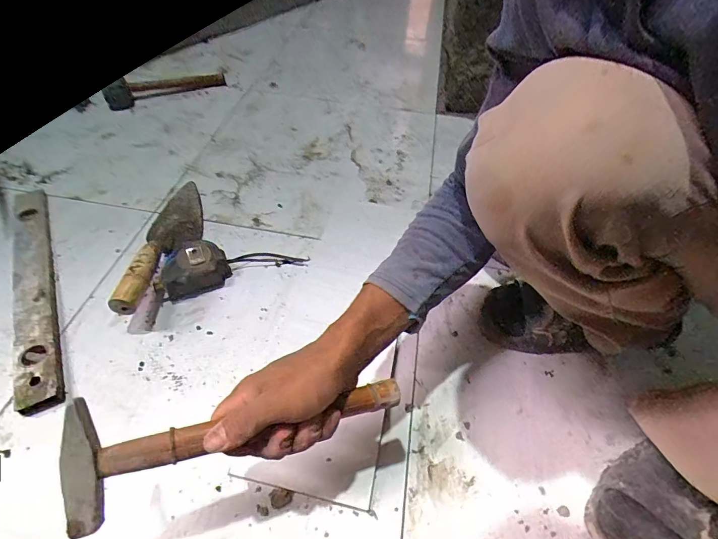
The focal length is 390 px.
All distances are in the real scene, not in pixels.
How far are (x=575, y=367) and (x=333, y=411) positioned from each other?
39.5cm

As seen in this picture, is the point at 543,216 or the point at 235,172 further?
the point at 235,172

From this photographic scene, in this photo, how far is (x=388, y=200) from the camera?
2.535ft

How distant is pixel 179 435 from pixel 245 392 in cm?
6.2

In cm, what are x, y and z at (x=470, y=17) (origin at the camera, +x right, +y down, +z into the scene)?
(25.3, -57.3, 87.9)

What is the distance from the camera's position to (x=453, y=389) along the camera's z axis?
529 millimetres

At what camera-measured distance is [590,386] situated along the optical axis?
54.7cm

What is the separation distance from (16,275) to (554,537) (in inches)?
31.72

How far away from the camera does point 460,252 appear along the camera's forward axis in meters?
0.405

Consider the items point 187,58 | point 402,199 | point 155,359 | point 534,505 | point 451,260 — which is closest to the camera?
point 451,260

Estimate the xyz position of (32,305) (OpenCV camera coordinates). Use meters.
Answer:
(-0.477, 0.053, 0.556)

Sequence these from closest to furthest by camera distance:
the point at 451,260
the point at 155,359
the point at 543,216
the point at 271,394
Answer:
the point at 543,216
the point at 271,394
the point at 451,260
the point at 155,359

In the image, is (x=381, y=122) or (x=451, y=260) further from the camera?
(x=381, y=122)

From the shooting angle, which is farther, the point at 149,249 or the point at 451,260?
the point at 149,249

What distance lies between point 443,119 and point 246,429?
0.899 metres

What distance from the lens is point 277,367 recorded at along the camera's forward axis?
1.115 feet

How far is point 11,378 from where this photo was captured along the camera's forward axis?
1.658ft

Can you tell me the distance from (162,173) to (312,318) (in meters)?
0.558

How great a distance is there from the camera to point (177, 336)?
559 mm

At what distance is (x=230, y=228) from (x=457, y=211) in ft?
1.493

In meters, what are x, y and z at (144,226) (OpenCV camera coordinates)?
(-0.391, -0.078, 0.698)

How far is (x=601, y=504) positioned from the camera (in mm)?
430

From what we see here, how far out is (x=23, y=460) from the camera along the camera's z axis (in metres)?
0.453
